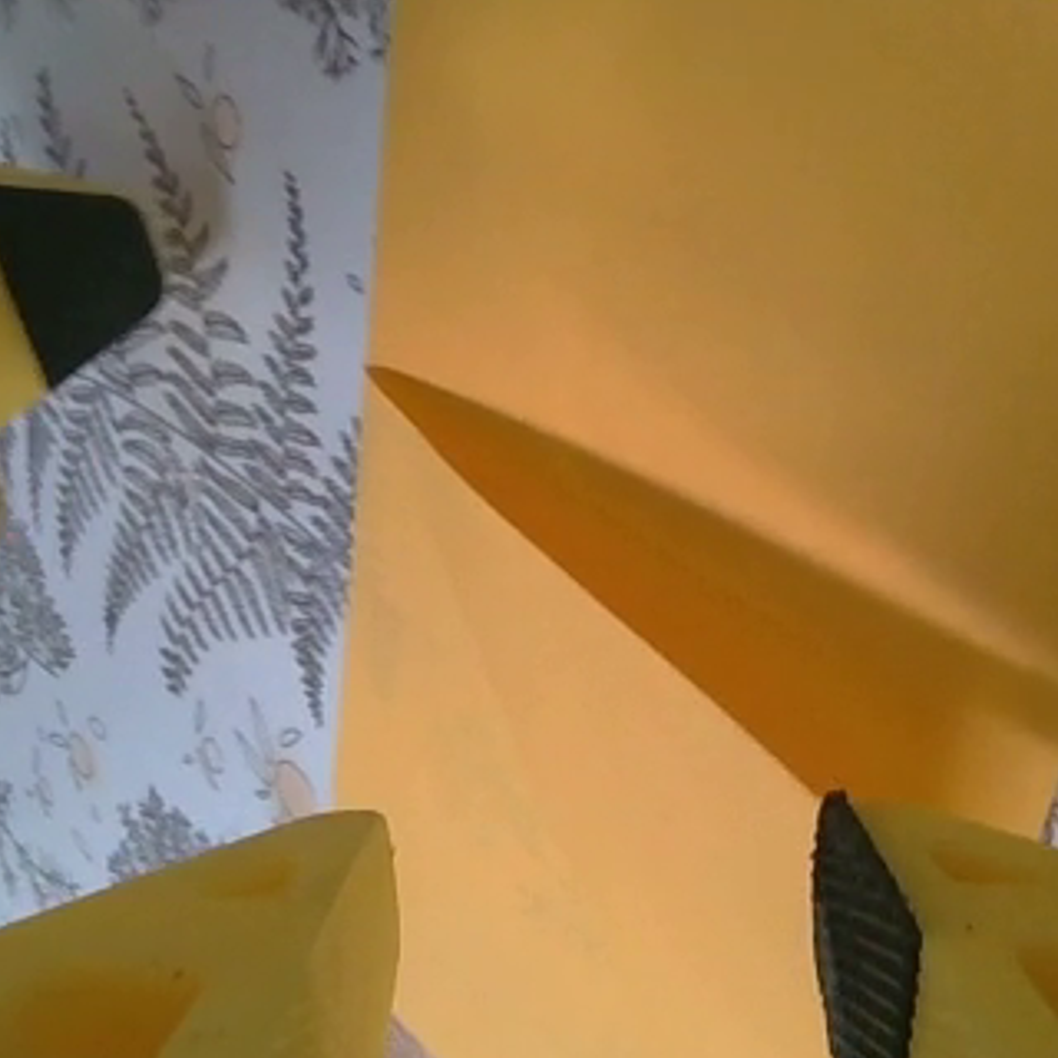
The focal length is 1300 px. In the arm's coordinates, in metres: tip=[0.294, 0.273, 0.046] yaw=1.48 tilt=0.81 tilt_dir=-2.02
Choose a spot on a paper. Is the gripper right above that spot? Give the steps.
Paper: pixel (854, 77)
Going straight down, the gripper lands at: (866, 714)
Offset right in the image ~ -0.003 m
Offset up in the image ~ 0.056 m
Image right, in the arm's axes = (cos(yaw), sin(yaw)) = (cos(1.48), sin(1.48)) = (0.091, 0.996)
Image up, in the arm's axes = (-sin(yaw), cos(yaw)) = (-0.996, 0.091)
Move = offset right * image right + offset up * image up = -0.003 * (0.091, 0.996) + 0.056 * (-0.996, 0.091) = (-0.056, 0.002) m
Target = tip + move = (0.294, 0.273) + (-0.056, 0.002) = (0.238, 0.275) m
Length of the move = sqrt((-0.056)**2 + 0.002**2) = 0.056 m
Lined up (within 0.02 m)? 0.056 >= 0.02, so no
